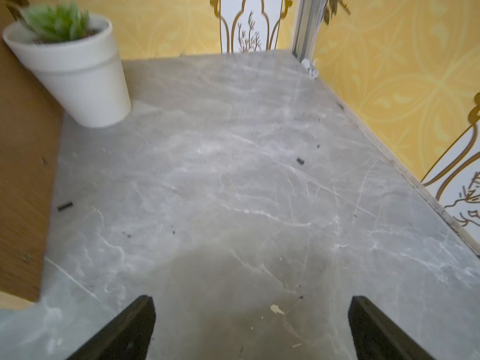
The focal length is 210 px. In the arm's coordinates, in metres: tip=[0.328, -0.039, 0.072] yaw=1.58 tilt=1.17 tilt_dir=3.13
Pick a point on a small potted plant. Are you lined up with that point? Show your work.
Small potted plant: at (46, 31)
Where the gripper would land if it went straight down: (244, 333)
Error right in the picture ≈ -0.200 m
Error up in the picture ≈ 0.214 m
Picture right, in the arm's axes = (cos(yaw), sin(yaw)) = (cos(1.58), sin(1.58)) = (-0.009, 1.000)
Picture up, in the arm's axes = (-sin(yaw), cos(yaw)) = (-1.000, -0.009)
Move = error right * picture right + error up * picture up = -0.200 * (-0.009, 1.000) + 0.214 * (-1.000, -0.009) = (-0.212, -0.202) m
Target = tip + move = (0.328, -0.039) + (-0.212, -0.202) = (0.116, -0.241) m
Distance to move = sqrt((-0.212)^2 + (-0.202)^2) = 0.293 m
Lined up (within 0.02 m)? 0.293 >= 0.02, so no
